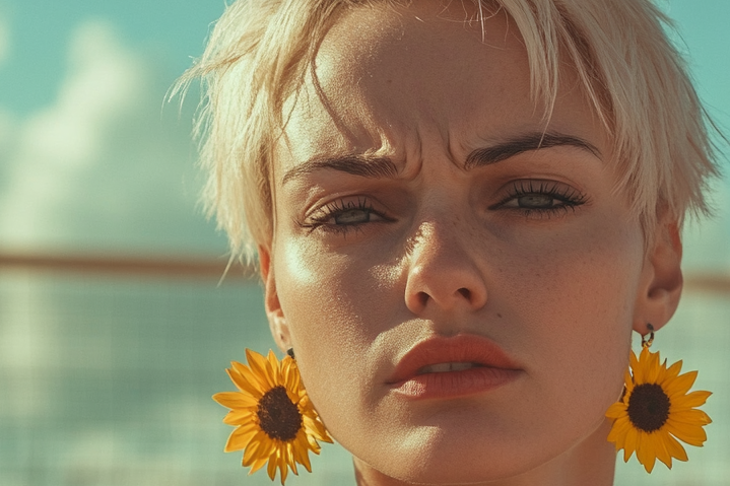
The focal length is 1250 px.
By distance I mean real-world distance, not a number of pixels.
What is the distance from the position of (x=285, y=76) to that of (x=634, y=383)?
505mm

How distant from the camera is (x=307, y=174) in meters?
1.30

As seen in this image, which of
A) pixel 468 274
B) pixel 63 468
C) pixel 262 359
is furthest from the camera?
pixel 63 468

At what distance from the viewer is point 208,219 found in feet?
5.57

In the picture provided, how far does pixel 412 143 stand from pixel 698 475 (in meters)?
9.71

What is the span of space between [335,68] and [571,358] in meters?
0.38

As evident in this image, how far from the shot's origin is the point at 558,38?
1302 millimetres

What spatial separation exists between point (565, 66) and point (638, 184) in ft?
0.49

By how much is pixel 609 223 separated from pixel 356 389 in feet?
1.03

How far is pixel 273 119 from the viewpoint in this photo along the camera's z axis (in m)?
1.38

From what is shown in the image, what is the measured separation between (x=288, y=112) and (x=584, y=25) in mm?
325

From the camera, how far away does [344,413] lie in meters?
1.25

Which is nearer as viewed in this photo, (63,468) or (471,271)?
(471,271)

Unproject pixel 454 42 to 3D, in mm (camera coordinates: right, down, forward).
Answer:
(91, -203, 1272)

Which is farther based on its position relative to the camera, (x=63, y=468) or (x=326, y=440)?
(x=63, y=468)

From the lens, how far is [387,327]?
1214 millimetres

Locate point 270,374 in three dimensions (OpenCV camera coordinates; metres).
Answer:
(-0.11, 0.15, 1.44)

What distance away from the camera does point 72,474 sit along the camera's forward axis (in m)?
8.91

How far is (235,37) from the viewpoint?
57.7 inches

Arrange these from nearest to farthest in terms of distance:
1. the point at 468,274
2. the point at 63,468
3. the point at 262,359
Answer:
the point at 468,274
the point at 262,359
the point at 63,468

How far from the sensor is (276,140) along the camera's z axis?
4.51ft

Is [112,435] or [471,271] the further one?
[112,435]

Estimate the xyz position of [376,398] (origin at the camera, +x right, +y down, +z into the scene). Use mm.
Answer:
(11, 150, 1210)
